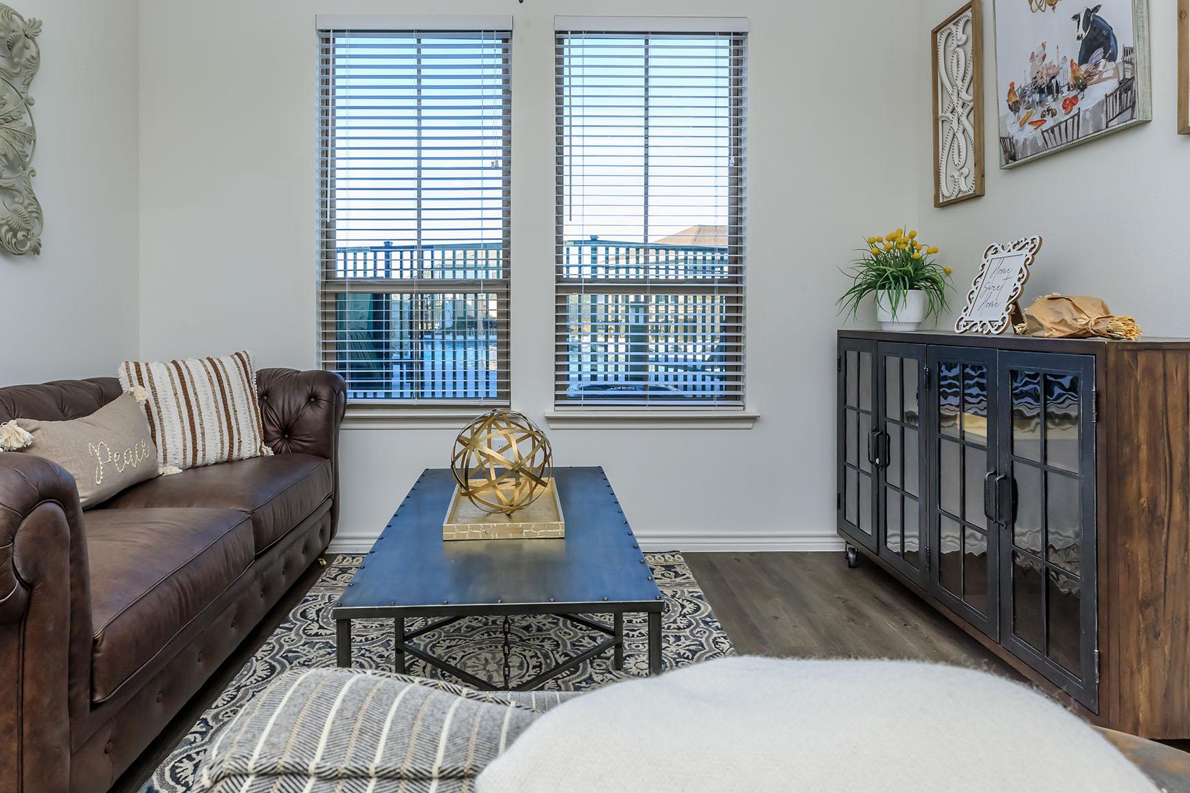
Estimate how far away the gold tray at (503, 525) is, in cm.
204.9
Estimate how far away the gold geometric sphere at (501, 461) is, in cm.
223.0
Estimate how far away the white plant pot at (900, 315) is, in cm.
303.3
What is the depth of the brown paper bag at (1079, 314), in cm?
202.7
